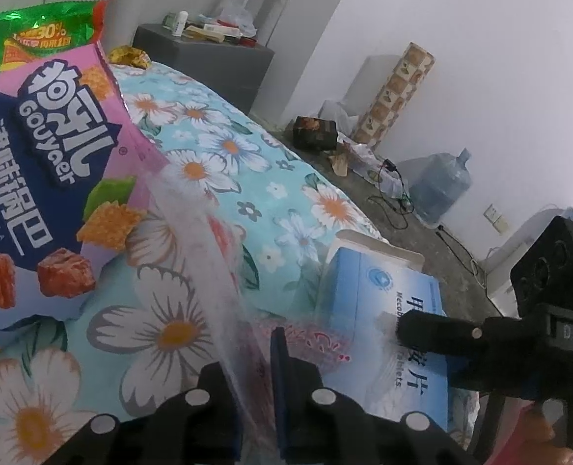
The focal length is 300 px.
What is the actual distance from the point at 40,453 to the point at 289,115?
5.401ft

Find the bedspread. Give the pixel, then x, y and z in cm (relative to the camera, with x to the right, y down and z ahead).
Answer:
(204, 172), at (-6.0, -4.5, 21.8)

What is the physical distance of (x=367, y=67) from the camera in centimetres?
164.8

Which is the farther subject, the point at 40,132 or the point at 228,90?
the point at 228,90

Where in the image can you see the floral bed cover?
[254, 167]

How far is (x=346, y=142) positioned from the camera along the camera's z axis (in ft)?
5.049

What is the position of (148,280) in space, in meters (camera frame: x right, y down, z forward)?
(-0.068, 0.023, 0.137)

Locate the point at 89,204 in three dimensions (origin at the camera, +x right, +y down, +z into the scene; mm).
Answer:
(-100, -17, 132)

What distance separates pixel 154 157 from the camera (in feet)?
0.523

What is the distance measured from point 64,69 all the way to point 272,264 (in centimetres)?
17.9

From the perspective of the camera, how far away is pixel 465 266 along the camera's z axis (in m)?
1.550

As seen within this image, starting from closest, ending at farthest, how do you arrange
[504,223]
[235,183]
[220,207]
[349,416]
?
[349,416] < [220,207] < [235,183] < [504,223]

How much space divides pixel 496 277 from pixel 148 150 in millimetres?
1940

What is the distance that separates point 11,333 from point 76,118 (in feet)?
0.386

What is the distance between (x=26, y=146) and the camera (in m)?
0.110

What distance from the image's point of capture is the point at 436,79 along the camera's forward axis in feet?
4.658

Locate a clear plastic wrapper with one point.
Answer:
(204,251)

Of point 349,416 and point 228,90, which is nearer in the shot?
point 349,416

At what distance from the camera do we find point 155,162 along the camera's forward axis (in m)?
0.160

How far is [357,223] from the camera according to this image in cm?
26.2
